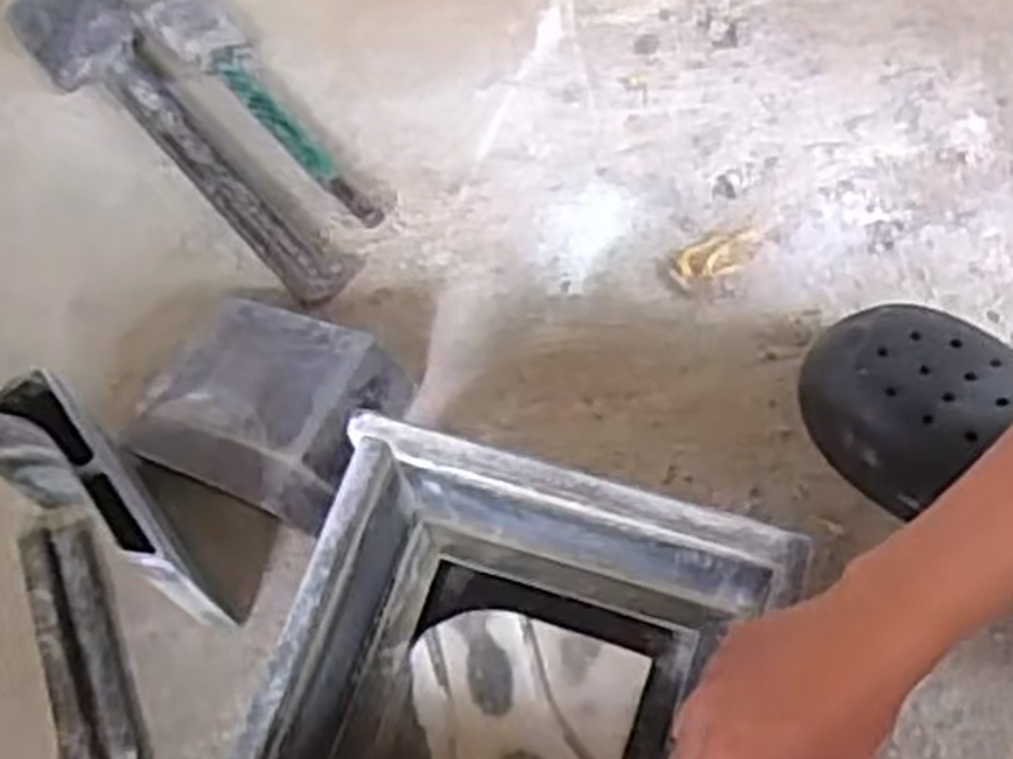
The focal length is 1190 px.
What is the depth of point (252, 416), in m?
0.683
